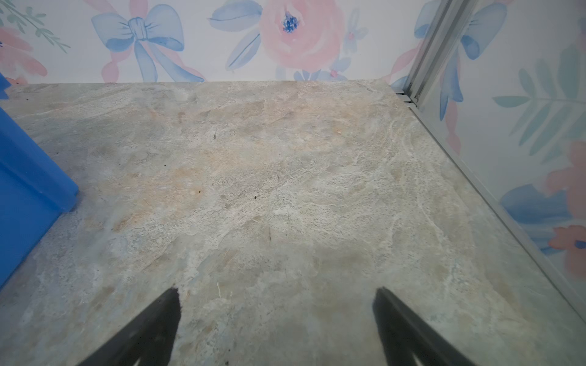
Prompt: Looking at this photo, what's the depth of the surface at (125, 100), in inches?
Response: About 13.5 in.

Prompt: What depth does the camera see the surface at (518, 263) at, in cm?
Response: The depth is 18.2 cm.

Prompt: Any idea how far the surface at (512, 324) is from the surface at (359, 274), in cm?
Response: Roughly 11.1 cm.

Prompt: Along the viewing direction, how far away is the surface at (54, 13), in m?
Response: 0.322 m, roughly.

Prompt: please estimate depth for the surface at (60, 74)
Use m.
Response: Somewhere near 0.378 m.

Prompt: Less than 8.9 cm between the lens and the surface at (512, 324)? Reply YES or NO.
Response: NO

